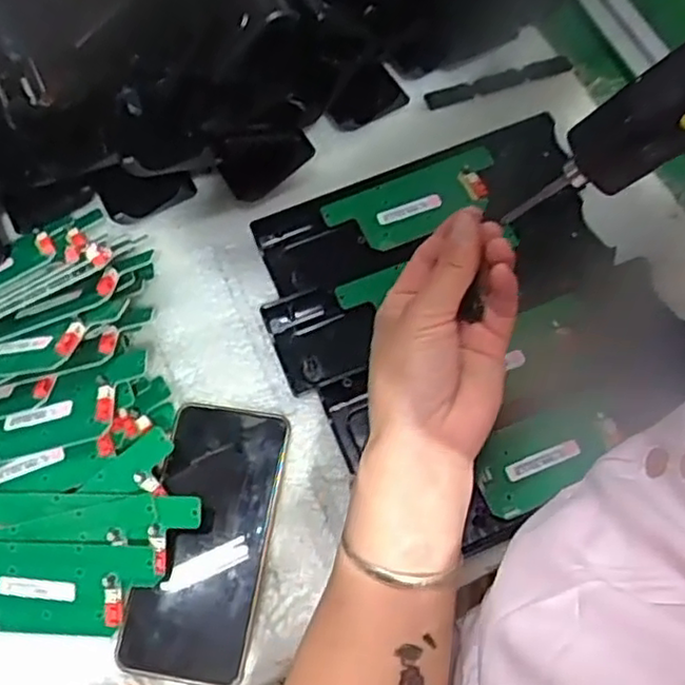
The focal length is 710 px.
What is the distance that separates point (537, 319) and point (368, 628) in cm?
25.3

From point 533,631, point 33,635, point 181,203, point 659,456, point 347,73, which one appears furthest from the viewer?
point 181,203

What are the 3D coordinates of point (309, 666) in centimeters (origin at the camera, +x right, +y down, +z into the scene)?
(-1.5, 15.1, 32.9)

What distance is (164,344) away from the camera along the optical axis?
50.6cm

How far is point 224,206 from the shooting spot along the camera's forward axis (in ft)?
1.79

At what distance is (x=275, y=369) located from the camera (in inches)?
19.57

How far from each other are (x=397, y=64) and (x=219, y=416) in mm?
323

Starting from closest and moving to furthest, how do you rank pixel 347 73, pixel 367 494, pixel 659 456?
pixel 659 456 < pixel 367 494 < pixel 347 73

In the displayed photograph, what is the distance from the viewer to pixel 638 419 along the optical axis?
0.46m

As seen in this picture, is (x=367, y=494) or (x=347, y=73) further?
(x=347, y=73)

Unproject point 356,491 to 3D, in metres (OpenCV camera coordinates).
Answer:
(0.007, 0.071, 0.335)

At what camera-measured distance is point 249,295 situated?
0.52 meters

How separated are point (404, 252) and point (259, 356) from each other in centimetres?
12.8

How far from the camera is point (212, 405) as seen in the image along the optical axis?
48.5cm

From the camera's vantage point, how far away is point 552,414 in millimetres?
465

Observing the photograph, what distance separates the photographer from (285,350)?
496 millimetres

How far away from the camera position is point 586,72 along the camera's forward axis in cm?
59.6

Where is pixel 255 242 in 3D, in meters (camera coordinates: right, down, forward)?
(-0.065, -0.074, 0.524)

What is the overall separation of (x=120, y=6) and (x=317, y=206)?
18.4 centimetres

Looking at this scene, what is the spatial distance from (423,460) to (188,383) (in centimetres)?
22.5

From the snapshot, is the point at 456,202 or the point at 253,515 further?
the point at 456,202

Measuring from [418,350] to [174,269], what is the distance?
10.63 inches
